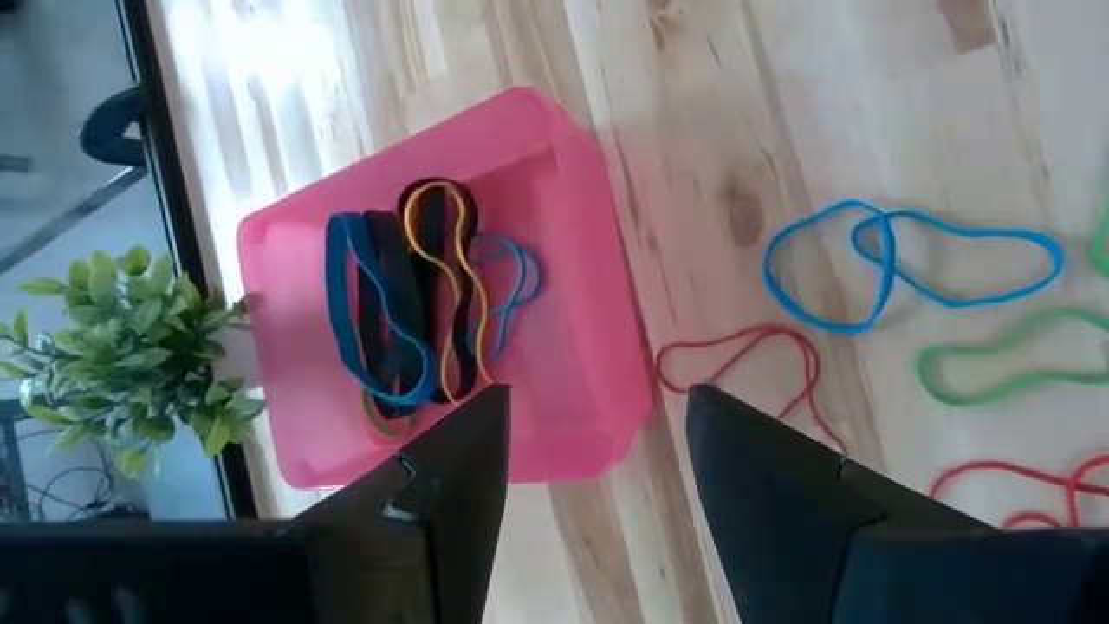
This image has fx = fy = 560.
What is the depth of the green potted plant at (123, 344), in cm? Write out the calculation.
True span ≈ 14.2 cm
Opposite edges: (99, 251), (151, 451)
Apparent span = √((151 − 99)² + (451 − 251)²) = 207 px
Distance from the camera = focal length × true span ÷ apparent span = 560 × 14.2 ÷ 207 = 38.4 cm
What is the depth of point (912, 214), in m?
0.242
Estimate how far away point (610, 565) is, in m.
0.330
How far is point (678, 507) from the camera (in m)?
0.307
